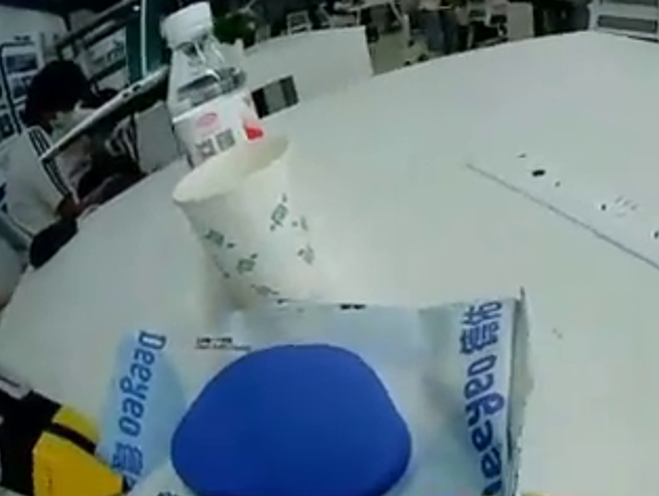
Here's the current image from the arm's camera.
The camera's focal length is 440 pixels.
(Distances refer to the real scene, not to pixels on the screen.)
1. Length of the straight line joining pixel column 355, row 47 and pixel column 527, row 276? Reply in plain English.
The direct distance between pixel column 355, row 47 and pixel column 527, row 276 works out to 2.357 m.
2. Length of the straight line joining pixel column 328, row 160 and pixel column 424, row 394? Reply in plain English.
The direct distance between pixel column 328, row 160 and pixel column 424, row 394 works out to 0.324 m.
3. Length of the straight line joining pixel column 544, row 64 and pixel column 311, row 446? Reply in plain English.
The direct distance between pixel column 544, row 64 and pixel column 311, row 446 works out to 0.668 m.
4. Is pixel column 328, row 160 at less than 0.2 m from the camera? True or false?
False
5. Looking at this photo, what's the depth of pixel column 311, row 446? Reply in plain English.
The range from the camera to pixel column 311, row 446 is 0.164 m.
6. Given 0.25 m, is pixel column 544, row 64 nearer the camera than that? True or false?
False
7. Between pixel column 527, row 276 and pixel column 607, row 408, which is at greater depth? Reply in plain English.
In this photo, of pixel column 527, row 276 and pixel column 607, row 408, the more distant one is pixel column 527, row 276.
